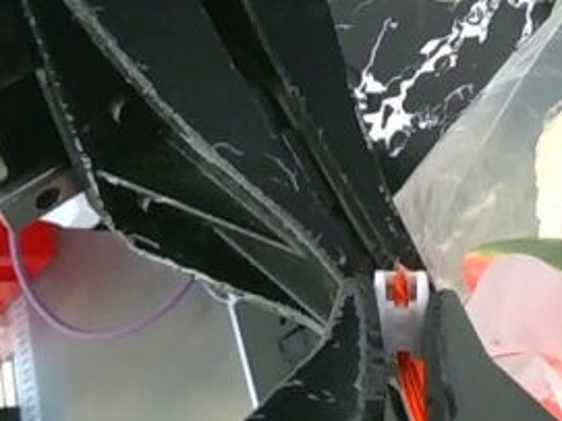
Of the spot at pixel x=67, y=266 and the spot at pixel x=326, y=291, which is a longer way from the camera? spot at pixel x=67, y=266
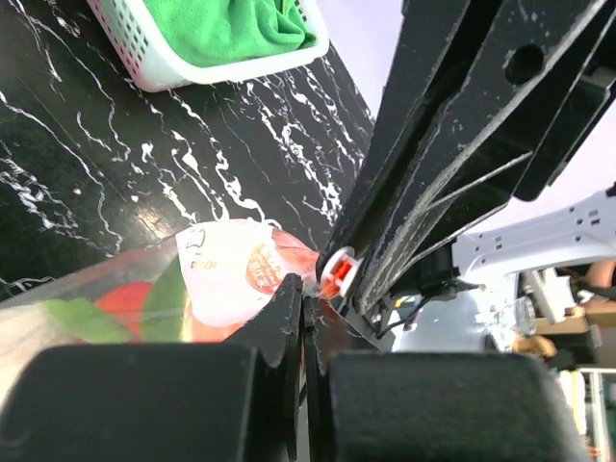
Of the spot at pixel x=92, y=397 and the spot at pixel x=500, y=257, which is a longer way from the camera? spot at pixel x=500, y=257
